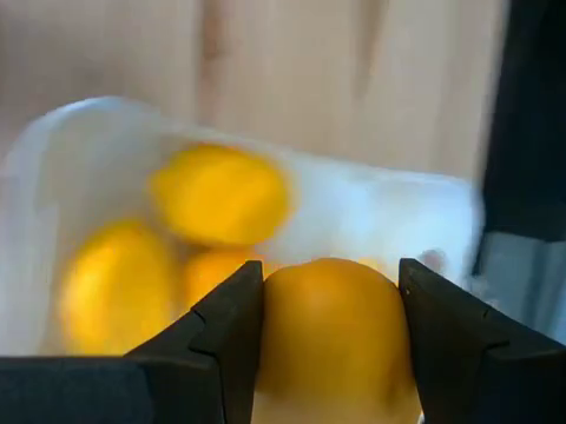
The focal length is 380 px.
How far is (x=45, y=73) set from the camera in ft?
0.58

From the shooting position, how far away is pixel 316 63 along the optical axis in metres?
0.23

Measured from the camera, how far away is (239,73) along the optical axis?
0.699 ft

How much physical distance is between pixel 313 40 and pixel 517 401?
0.713 ft

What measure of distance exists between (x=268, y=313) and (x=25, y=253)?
0.501 ft

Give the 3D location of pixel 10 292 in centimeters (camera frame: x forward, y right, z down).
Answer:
(18.6, -13.1, 3.9)

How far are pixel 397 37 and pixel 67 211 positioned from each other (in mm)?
224

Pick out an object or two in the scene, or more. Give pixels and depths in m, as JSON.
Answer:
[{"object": "yellow-orange lemon", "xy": [330, 336], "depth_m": 0.084}]

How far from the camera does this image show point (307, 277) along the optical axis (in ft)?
0.31

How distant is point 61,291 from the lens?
195 millimetres

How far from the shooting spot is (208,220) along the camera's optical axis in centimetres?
16.7

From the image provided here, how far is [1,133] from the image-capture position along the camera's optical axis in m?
0.17

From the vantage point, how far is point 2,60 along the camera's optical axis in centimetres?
17.1

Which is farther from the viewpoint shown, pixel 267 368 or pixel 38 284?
pixel 38 284

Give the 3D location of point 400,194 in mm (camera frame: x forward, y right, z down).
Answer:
(273, 85, -12)

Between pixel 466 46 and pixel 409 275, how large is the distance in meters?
0.25

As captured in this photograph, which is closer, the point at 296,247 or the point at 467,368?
the point at 467,368

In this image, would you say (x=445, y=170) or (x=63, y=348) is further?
(x=445, y=170)
